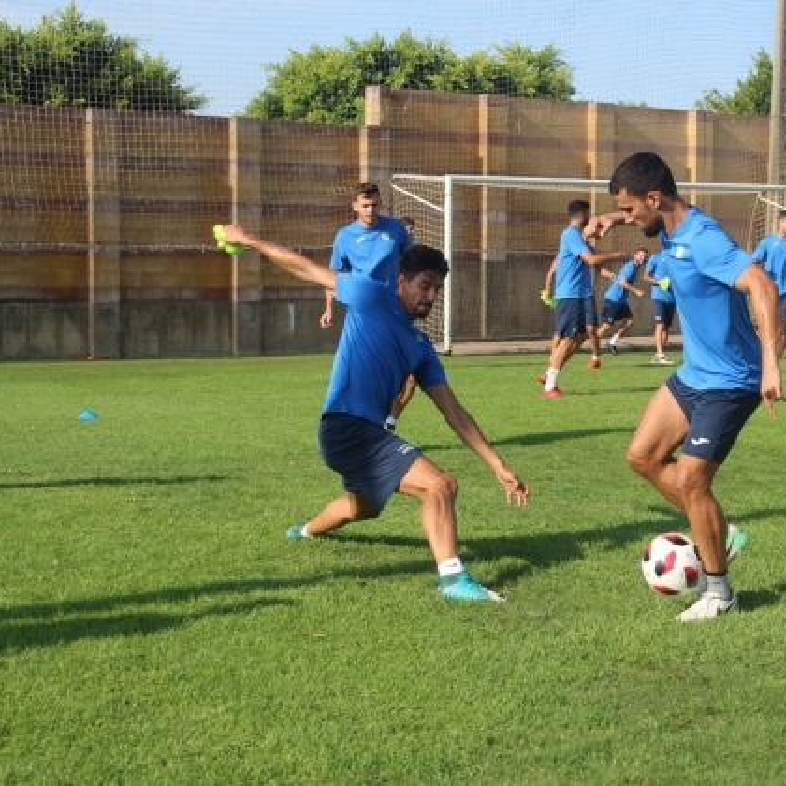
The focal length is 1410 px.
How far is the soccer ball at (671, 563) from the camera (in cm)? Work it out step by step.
Endpoints: (671, 532), (671, 595)
Physical span ≈ 28.8 cm
Apparent span = 595 - 532 = 63 px
Distance from the camera = focal length · physical span / apparent span = 1410 · 28.8 / 63 = 644.6 cm
